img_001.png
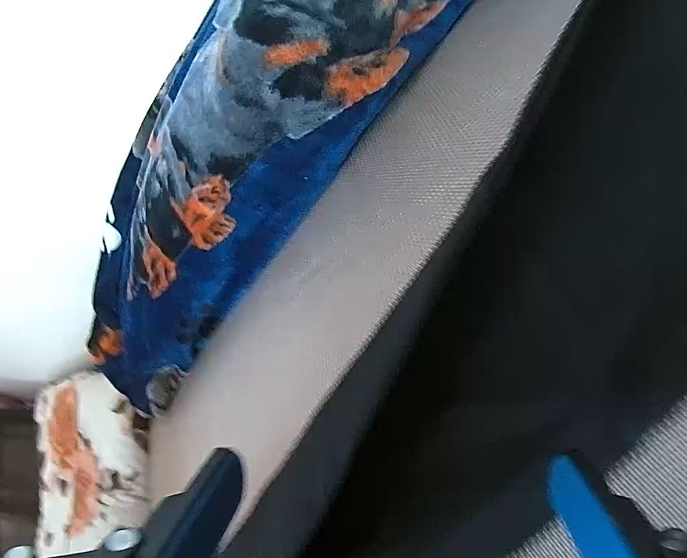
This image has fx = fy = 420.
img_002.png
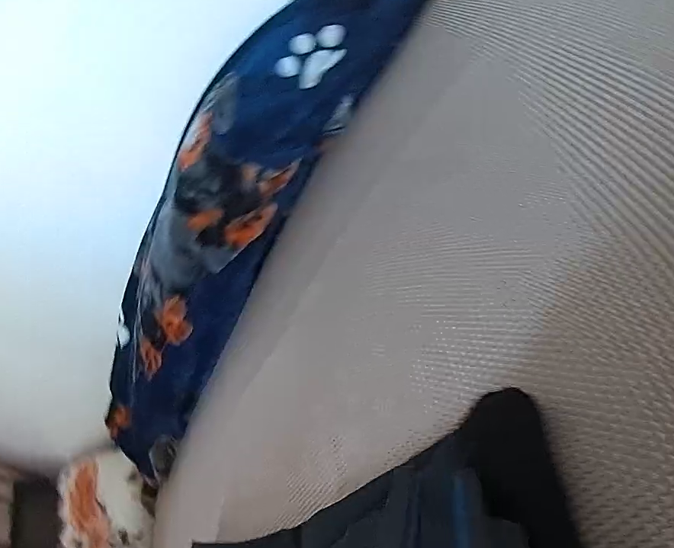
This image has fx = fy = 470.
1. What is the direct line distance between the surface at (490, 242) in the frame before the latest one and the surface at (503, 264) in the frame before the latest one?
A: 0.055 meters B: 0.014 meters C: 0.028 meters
B
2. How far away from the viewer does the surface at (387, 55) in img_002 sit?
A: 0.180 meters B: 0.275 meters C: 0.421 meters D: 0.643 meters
C
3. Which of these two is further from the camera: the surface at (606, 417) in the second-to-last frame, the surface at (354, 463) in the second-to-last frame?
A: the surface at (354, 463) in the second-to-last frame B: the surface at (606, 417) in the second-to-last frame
A
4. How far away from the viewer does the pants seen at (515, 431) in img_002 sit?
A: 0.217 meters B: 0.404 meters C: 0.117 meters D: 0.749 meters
C
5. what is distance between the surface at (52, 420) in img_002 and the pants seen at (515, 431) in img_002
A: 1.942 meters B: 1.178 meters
B
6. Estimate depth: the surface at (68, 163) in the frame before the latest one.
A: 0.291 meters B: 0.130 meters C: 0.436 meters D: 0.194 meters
C
